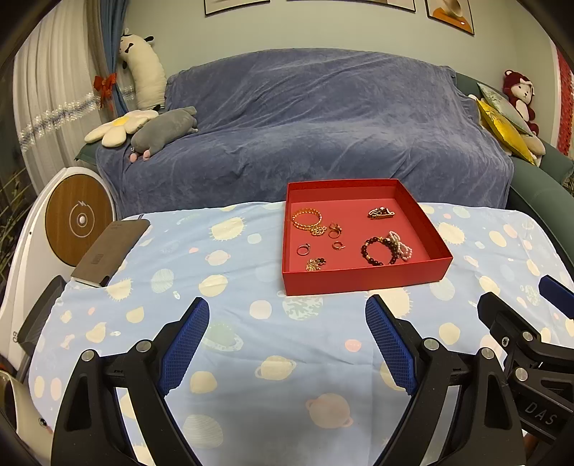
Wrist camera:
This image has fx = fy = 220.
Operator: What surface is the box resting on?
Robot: It rests on a surface covered with a light blue spotted cloth.
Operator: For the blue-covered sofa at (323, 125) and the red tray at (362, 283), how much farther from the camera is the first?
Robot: 0.657 meters
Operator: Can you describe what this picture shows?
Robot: Black and blue robot grippers reach in over a spotted cloth where an open red box holds several pieces of jewelry, with a sofa under a grey-blue cover behind.
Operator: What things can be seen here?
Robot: Red box, jewelry, brown slab, covered sofa, plush toys, cushions, curtains, robot grippers.
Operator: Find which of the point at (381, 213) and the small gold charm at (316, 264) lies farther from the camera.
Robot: the point at (381, 213)
